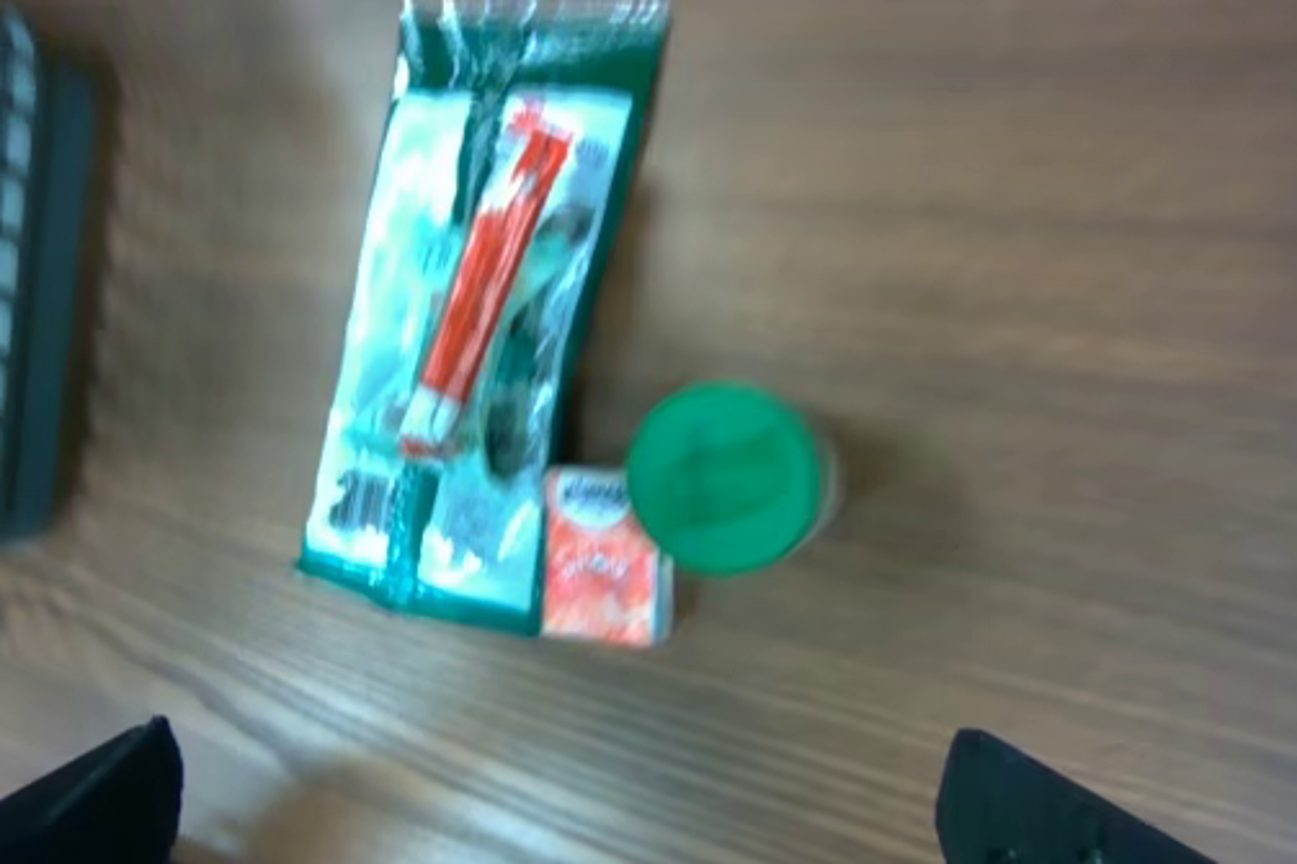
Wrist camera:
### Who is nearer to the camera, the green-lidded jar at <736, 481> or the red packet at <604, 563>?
The green-lidded jar is the nearer one.

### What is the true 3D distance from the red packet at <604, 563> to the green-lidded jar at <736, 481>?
~9.6 cm

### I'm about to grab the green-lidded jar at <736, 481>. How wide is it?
Around 6.6 cm, I'd say.

